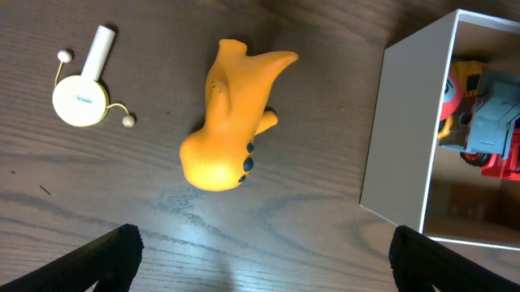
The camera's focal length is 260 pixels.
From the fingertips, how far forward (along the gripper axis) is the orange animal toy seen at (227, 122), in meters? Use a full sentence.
The approach-axis offset between the TCP and the orange animal toy seen at (227, 122) is 0.138 meters.
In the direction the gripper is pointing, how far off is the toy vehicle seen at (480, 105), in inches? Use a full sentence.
Projected onto the approach axis, the distance from the fingertips to the toy vehicle seen at (480, 105) comes to 6.6 inches.
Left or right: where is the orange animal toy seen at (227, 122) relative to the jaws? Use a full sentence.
With the gripper as reference, the orange animal toy seen at (227, 122) sits to the left.
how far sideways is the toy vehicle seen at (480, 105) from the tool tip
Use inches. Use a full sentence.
Centering the tool tip on the toy vehicle seen at (480, 105) calls for a sideways translation of 8.2 inches to the right.
